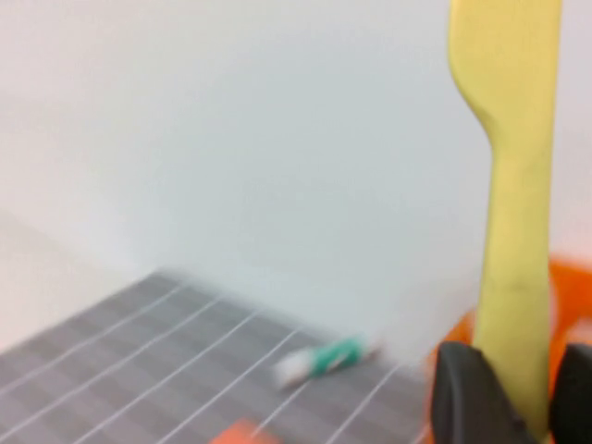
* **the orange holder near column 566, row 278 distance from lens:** 0.361m
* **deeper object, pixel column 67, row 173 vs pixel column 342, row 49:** Pixel column 67, row 173
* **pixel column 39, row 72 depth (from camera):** 0.647m
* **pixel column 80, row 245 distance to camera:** 0.726m
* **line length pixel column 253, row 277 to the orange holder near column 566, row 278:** 0.285m
